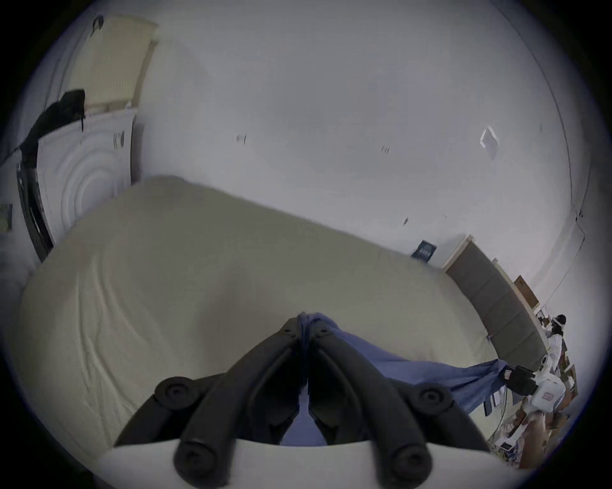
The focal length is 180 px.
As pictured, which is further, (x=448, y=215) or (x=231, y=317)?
(x=448, y=215)

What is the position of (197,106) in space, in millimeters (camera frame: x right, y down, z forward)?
(-507, -647, 570)

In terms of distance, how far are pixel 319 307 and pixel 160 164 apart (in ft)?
3.476

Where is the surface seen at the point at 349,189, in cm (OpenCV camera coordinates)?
(21.3, -27.7, 85.4)

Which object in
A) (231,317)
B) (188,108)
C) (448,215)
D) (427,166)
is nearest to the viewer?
(231,317)

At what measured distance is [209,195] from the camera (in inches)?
29.03

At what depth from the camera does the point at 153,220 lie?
47.0 cm

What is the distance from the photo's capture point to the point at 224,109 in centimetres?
60.3

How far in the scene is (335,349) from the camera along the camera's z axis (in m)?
0.076

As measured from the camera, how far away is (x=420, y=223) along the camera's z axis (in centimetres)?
97.7

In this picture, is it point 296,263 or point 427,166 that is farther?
point 427,166

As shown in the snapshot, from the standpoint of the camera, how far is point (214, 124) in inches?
25.12

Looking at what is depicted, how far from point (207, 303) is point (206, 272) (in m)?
0.098

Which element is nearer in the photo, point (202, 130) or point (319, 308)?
point (319, 308)

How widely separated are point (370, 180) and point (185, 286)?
872 millimetres

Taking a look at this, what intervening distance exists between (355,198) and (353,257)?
314mm

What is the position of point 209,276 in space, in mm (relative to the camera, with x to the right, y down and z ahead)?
(-248, 81, 418)

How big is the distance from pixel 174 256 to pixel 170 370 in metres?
0.305

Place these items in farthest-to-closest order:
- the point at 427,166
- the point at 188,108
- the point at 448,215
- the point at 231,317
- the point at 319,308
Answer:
1. the point at 448,215
2. the point at 427,166
3. the point at 188,108
4. the point at 319,308
5. the point at 231,317

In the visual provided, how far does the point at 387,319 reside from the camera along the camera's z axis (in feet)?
1.732

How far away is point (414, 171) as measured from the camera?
78.7 cm

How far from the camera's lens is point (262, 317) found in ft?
1.289

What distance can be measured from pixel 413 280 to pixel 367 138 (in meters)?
0.725
